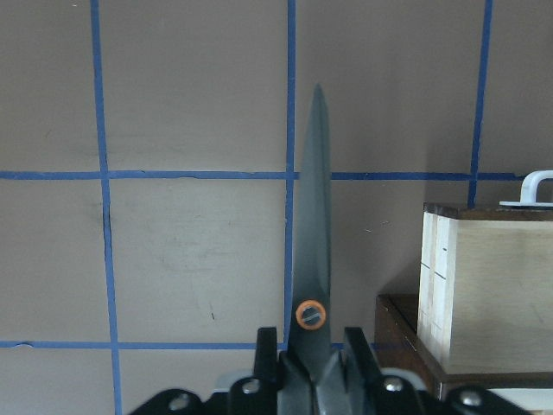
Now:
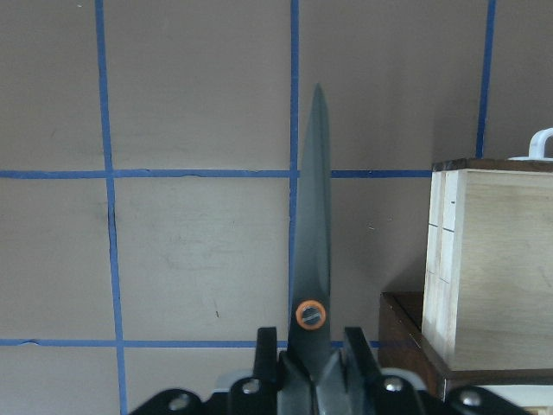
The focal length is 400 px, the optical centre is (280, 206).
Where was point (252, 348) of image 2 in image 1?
[249, 350]
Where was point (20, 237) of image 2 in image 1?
[14, 238]
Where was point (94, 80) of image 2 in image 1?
[89, 81]
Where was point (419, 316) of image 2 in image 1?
[414, 319]
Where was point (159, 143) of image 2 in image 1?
[155, 144]
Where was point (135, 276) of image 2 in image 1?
[130, 277]
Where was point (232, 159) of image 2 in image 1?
[228, 160]
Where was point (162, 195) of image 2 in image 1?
[158, 197]
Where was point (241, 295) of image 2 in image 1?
[237, 297]
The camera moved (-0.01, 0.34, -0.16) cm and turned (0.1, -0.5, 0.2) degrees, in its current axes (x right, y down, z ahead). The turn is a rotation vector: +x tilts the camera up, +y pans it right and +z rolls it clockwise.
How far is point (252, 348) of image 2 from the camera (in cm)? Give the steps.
Match in image 1: (249, 350)
Lens distortion: small
Without the rotation = (249, 350) rotated by (-0.1, 0.5, -0.2) degrees = (253, 351)
Shift in y = 351 - 348 = 3 px, too small to triangulate
Estimated depth ≈ 56.3 cm
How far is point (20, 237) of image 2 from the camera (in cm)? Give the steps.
Match in image 1: (14, 238)
Lens distortion: small
Without the rotation = (14, 238) rotated by (-0.1, 0.5, -0.2) degrees = (19, 239)
Shift in y = 239 - 237 = 2 px, too small to triangulate
Estimated depth ≈ 53.9 cm
